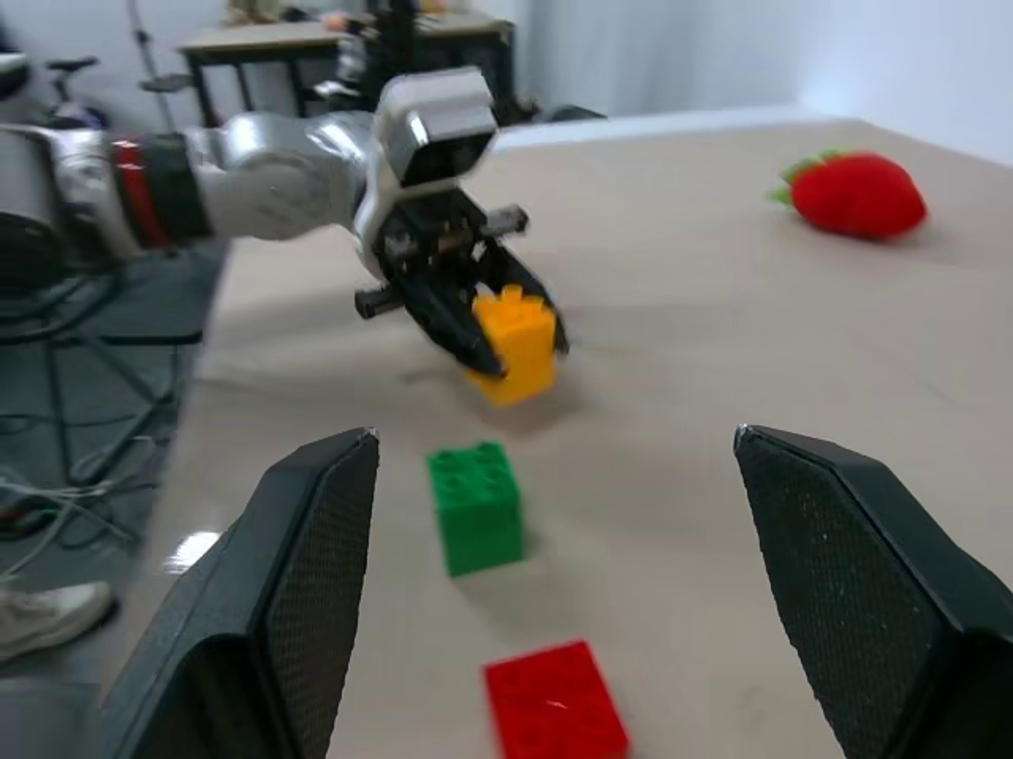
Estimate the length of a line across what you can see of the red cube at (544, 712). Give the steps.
True size ~ 3.0 cm
Endpoints: (495, 725), (610, 697)
Apparent size = sqrt((610 - 495)**2 + (725 - 697)**2) = 118 px
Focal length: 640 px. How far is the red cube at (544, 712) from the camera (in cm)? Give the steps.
Distance = focal length * true size / apparent size = 640 * 3.0 / 118 = 16.3 cm
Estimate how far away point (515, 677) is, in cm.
16.0
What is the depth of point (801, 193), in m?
0.514
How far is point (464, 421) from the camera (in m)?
0.312
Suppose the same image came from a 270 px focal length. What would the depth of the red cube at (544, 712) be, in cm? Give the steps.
Distance = focal length * true size / apparent size = 270 * 3.0 / 118 = 6.9 cm
